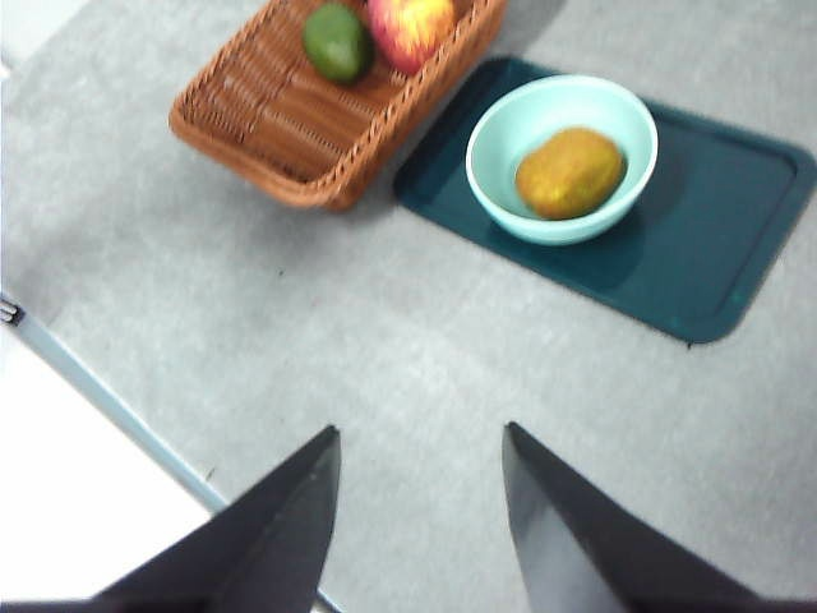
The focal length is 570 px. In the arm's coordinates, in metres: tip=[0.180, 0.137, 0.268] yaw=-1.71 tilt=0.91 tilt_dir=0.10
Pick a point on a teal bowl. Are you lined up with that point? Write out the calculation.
Teal bowl: pixel (511, 128)
Going straight down, the gripper lands at: (539, 555)
Error right in the image ≈ 0.011 m (as if seen from straight overhead; perspective puts the point's pixel left of the landing spot)
Error up in the image ≈ 0.277 m
Image right, in the arm's axes = (cos(yaw), sin(yaw)) = (cos(-1.71), sin(-1.71)) = (-0.139, -0.990)
Image up, in the arm's axes = (-sin(yaw), cos(yaw)) = (0.990, -0.139)
Move = error right × image right + error up × image up = 0.011 × (-0.139, -0.990) + 0.277 × (0.990, -0.139) = (0.273, -0.049) m
Target = tip + move = (0.180, 0.137) + (0.273, -0.049) = (0.453, 0.088) m
Distance to move = √(0.273² + (-0.049)²) = 0.277 m
Lined up (within 0.02 m)? 0.277 ≥ 0.02, so no
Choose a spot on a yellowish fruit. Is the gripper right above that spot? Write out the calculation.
Yellowish fruit: pixel (571, 173)
Going straight down, the gripper lands at: (539, 555)
Error right in the image ≈ 0.047 m
Error up in the image ≈ 0.223 m
Image right, in the arm's axes = (cos(yaw), sin(yaw)) = (cos(-1.71), sin(-1.71)) = (-0.139, -0.990)
Image up, in the arm's axes = (-sin(yaw), cos(yaw)) = (0.990, -0.139)
Move = error right × image right + error up × image up = 0.047 × (-0.139, -0.990) + 0.223 × (0.990, -0.139) = (0.214, -0.078) m
Target = tip + move = (0.180, 0.137) + (0.214, -0.078) = (0.394, 0.059) m
Distance to move = √(0.214² + (-0.078)²) = 0.228 m
Lined up (within 0.02 m)? 0.228 ≥ 0.02, so no
